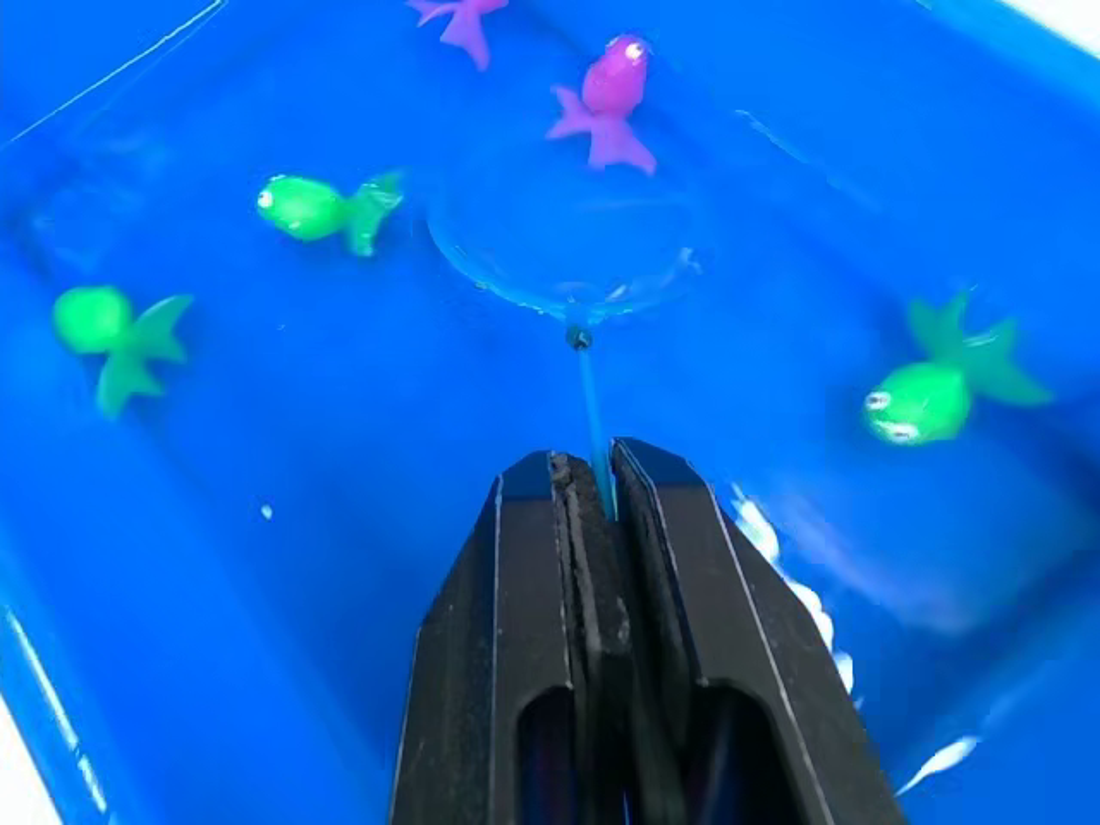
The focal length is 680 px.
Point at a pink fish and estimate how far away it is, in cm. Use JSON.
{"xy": [612, 90], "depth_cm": 17.5}
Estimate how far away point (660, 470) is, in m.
0.079
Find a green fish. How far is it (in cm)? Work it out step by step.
Position in the image: (922, 403)
Edges: (871, 392), (1015, 340)
Size in the image = √((1015 - 871)² + (392 - 340)²) = 153 px
Actual size ≈ 3.5 cm
Distance from the camera = focal length · actual size / size in the image = 680 · 3.5 / 153 = 15.6 cm
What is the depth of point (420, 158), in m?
0.186
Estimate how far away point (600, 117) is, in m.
0.182
